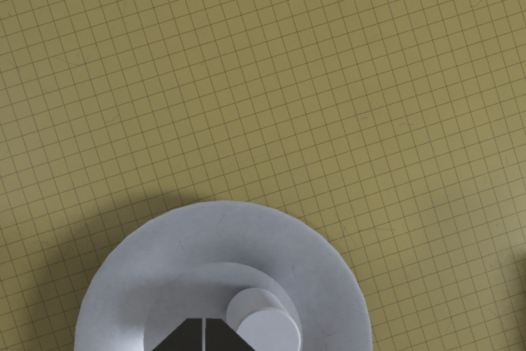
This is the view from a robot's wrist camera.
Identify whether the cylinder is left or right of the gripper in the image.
right
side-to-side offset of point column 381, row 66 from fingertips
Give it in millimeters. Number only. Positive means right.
105
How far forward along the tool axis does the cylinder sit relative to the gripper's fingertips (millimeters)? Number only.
52
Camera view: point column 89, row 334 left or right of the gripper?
left
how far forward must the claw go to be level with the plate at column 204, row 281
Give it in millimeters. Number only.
94
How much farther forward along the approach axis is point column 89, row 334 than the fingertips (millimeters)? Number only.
81
